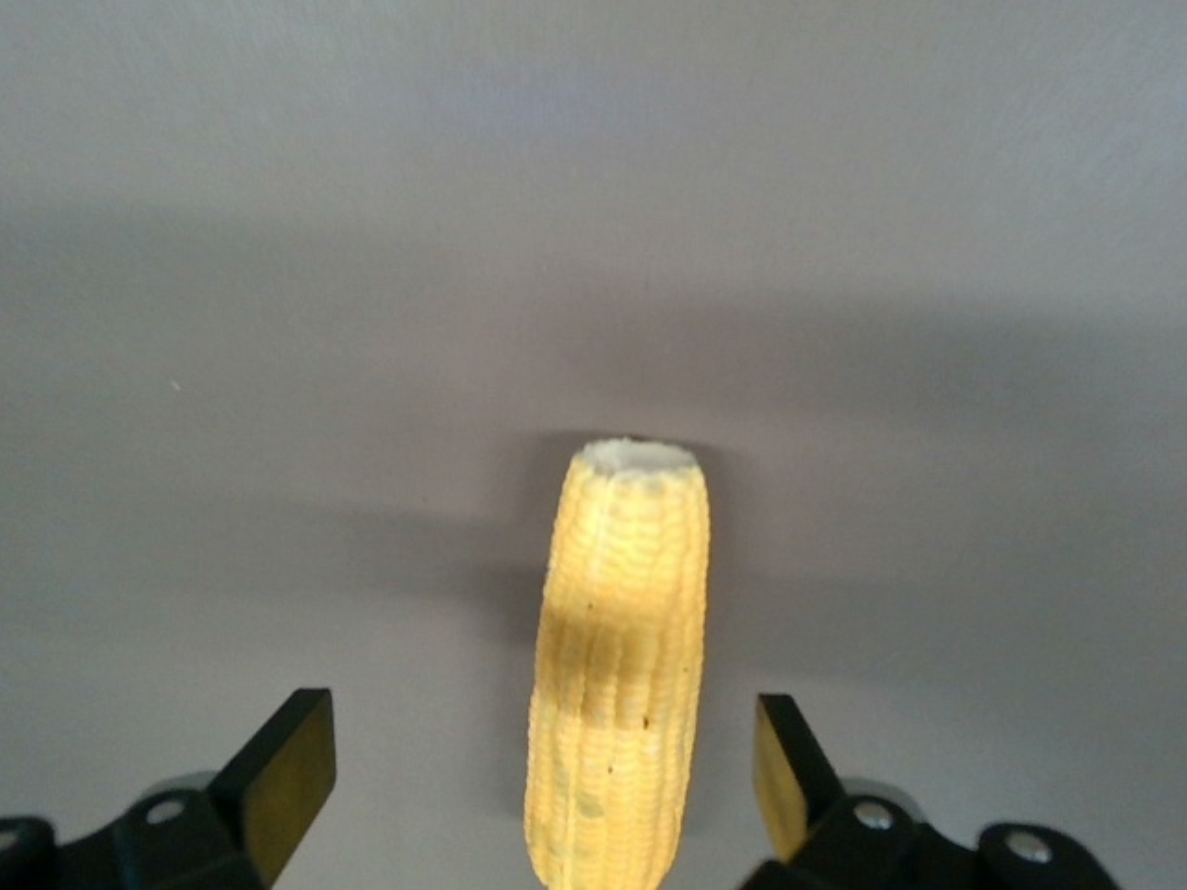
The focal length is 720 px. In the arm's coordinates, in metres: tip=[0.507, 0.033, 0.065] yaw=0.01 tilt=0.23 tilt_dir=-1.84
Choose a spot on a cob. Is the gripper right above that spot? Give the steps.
Cob: pixel (616, 659)
Where the gripper would land: (562, 643)
Error right in the image ~ 0.014 m
Error up in the image ~ -0.002 m
Image right, in the arm's axes = (cos(yaw), sin(yaw)) = (cos(0.01), sin(0.01)) = (1.000, 0.010)
Image up, in the arm's axes = (-sin(yaw), cos(yaw)) = (-0.010, 1.000)
Move = error right * image right + error up * image up = 0.014 * (1.000, 0.010) + (-0.002) * (-0.010, 1.000) = (0.014, -0.002) m
Target = tip + move = (0.507, 0.033) + (0.014, -0.002) = (0.521, 0.031) m
Length of the move = sqrt(0.014**2 + (-0.002)**2) = 0.014 m
Lined up (within 0.02 m)? 0.014 < 0.02, so yes
